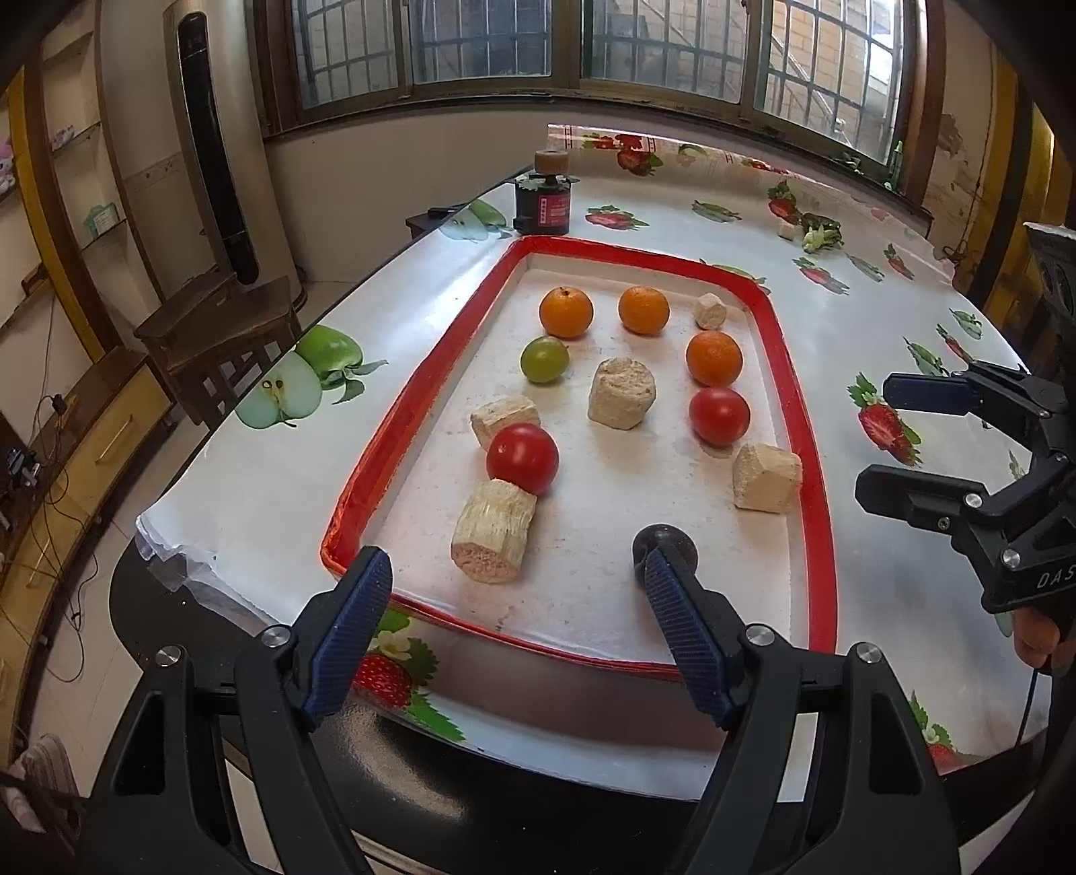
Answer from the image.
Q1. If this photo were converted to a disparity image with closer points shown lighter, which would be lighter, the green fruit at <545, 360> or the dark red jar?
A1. The green fruit

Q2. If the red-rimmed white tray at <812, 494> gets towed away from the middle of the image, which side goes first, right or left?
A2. Right

